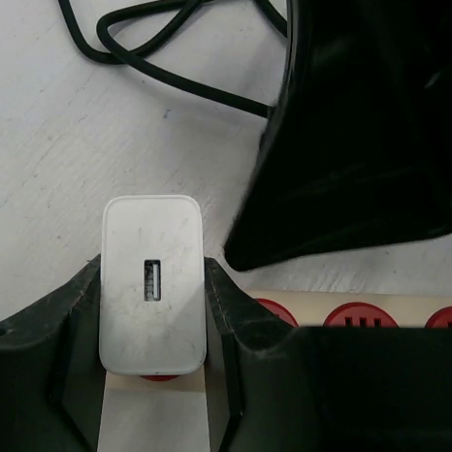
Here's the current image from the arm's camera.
Question: Sliding the white charger toward the beige power strip? Push it right or left, as the camera sees it?
Answer: right

Question: If the image were wrongly displayed as its mirror image, which way would one look from the beige power strip to find the white charger, right or left?
Answer: right

Question: At a constant speed, which of the white charger or the beige power strip would the camera reach sooner if heading straight for it?
Answer: the white charger

